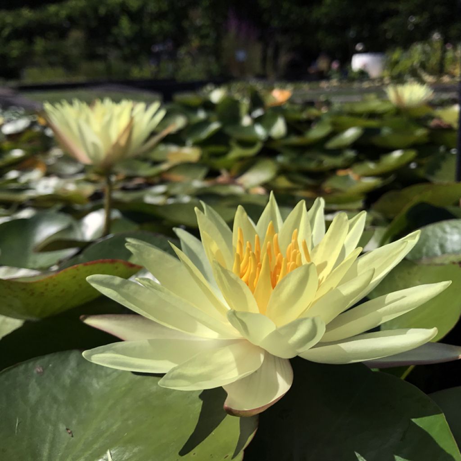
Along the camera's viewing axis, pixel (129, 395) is 13.0 inches out.
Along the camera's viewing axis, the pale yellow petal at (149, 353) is 12.4 inches out.
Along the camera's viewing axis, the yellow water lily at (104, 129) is 20.6 inches out.
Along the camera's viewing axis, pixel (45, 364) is 13.4 inches out.
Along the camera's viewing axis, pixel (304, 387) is 12.8 inches out.
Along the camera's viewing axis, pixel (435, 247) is 16.1 inches out.
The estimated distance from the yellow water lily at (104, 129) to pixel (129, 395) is 9.9 inches.
